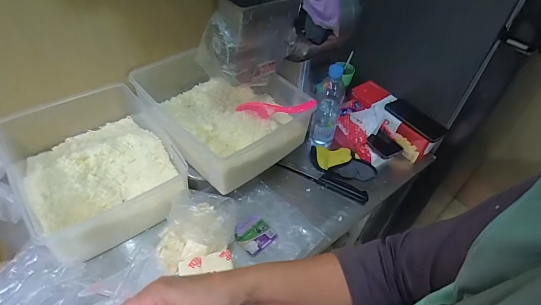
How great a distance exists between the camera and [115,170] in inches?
29.38

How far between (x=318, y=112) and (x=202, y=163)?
12.82 inches

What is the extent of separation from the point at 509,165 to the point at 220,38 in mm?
1398

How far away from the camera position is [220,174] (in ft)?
2.12

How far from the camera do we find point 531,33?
67.0 centimetres

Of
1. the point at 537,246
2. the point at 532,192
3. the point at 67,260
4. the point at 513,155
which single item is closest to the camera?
the point at 537,246

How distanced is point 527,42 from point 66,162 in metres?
1.02

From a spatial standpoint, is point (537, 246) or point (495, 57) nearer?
point (537, 246)

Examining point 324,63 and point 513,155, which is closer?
point 324,63

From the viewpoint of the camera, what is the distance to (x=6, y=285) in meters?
0.55

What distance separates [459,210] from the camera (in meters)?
1.59

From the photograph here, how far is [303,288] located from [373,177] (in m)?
0.52

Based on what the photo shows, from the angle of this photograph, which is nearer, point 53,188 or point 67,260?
point 67,260

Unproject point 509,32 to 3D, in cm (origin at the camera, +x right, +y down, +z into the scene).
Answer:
(51.2, -25.6, 69.2)

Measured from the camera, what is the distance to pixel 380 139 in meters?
0.88

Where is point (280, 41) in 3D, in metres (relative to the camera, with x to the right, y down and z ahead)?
(0.023, -0.249, 0.726)

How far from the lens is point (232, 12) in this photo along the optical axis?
1.938 feet

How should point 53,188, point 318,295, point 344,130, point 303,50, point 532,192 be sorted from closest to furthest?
point 532,192
point 318,295
point 53,188
point 303,50
point 344,130

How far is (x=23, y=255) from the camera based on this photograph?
585 mm

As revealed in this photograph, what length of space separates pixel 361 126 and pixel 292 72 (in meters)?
0.23

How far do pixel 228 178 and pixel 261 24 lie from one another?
12.59 inches

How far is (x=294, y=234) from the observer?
2.312ft

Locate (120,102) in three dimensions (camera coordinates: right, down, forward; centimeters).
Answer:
(-39.2, -12.9, 84.2)
